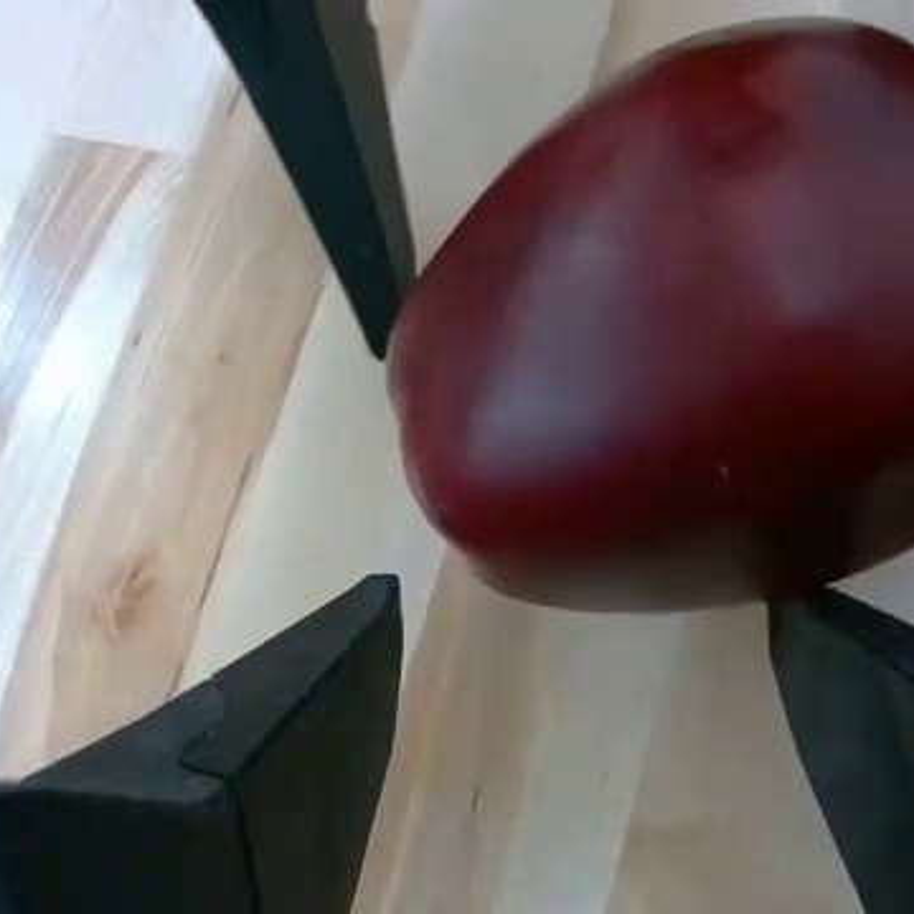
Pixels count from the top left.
- which way to nudge the arm for the apple near 737,346, left or right
= right
- Along the hand's up/down axis, how far is the apple near 737,346 from the gripper's pointing line, in inches?
= 1.5 up
